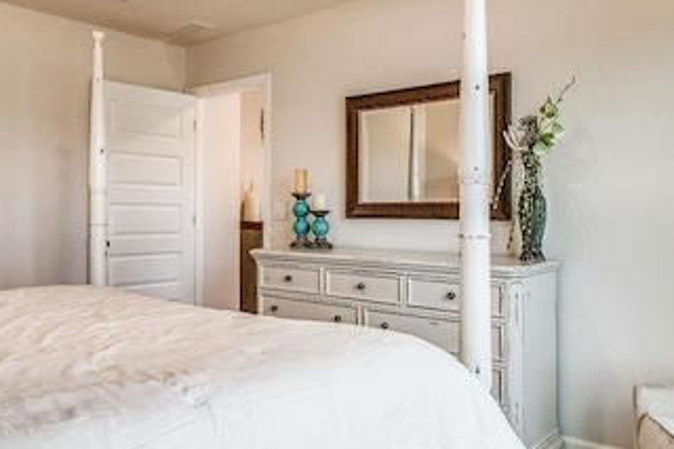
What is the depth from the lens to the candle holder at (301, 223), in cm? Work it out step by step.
Edges: (301, 193), (301, 247)
Actual size across the line of sight ≈ 34.7 cm
Apparent size = 247 − 193 = 54 px
Focal length ≈ 620 px
Distance = focal length × actual size / apparent size = 620 × 34.7 / 54 = 398.4 cm
